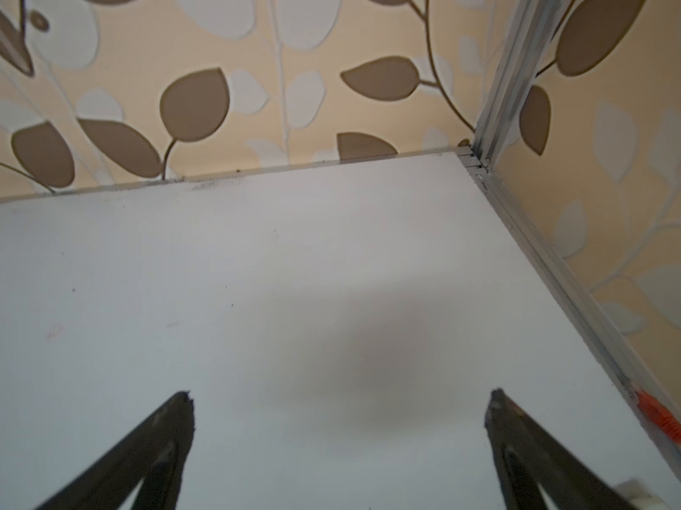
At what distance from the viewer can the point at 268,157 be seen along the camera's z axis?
0.42 meters

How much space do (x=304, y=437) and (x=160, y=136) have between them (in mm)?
382

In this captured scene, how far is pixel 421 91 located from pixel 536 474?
41.4cm

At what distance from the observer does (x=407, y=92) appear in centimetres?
38.6

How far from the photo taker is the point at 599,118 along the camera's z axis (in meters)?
0.27

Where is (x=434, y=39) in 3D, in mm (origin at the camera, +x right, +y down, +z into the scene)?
(115, -247, 347)

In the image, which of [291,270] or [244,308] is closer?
[244,308]

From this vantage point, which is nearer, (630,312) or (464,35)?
(630,312)

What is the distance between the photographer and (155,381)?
0.770 ft

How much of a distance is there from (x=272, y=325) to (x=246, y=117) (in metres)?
0.26

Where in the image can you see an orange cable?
(676,437)

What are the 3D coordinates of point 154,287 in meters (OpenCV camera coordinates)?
(-0.191, 0.030, 0.291)

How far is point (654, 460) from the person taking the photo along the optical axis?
0.650 ft

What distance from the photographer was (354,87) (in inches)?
14.62

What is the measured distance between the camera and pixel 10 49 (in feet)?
0.98

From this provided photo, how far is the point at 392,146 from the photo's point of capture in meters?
0.44

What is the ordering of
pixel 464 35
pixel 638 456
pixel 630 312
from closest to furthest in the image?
1. pixel 638 456
2. pixel 630 312
3. pixel 464 35

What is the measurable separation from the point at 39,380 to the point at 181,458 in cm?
25.1
